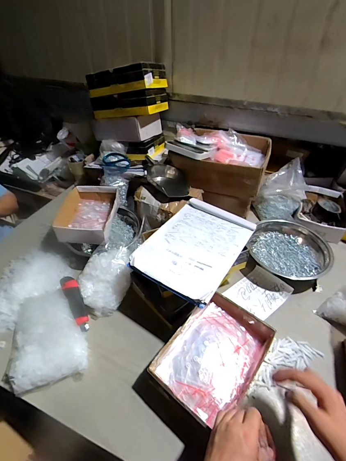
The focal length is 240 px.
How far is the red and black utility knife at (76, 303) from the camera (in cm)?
61.8
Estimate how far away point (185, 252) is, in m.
0.621
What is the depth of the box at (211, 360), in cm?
54.9
